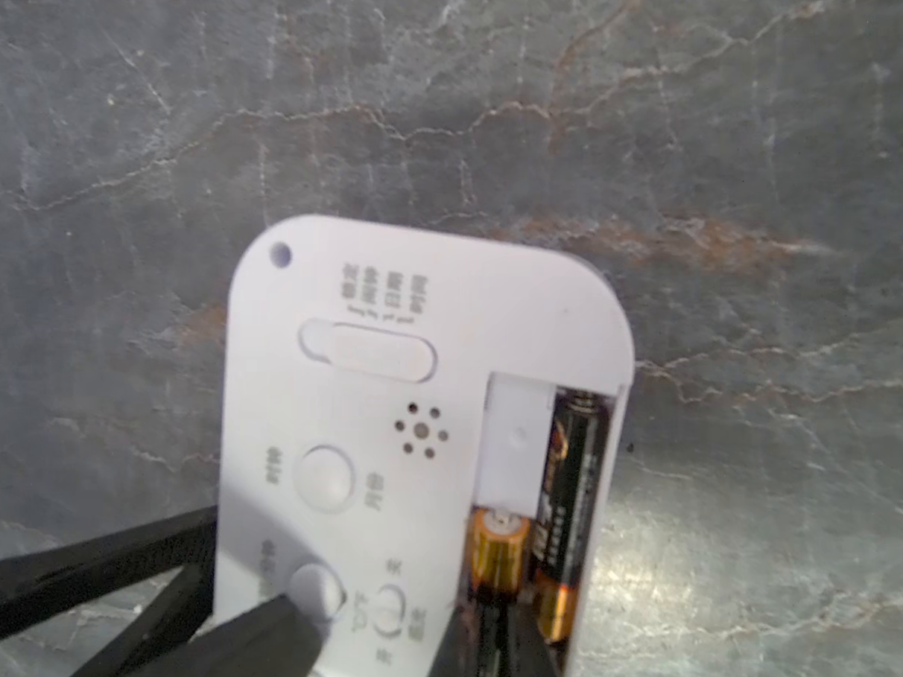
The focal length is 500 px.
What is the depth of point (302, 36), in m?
0.131
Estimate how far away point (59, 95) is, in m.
0.146
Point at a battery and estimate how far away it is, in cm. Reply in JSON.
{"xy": [496, 531], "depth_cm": 9.0}
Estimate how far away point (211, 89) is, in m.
0.137
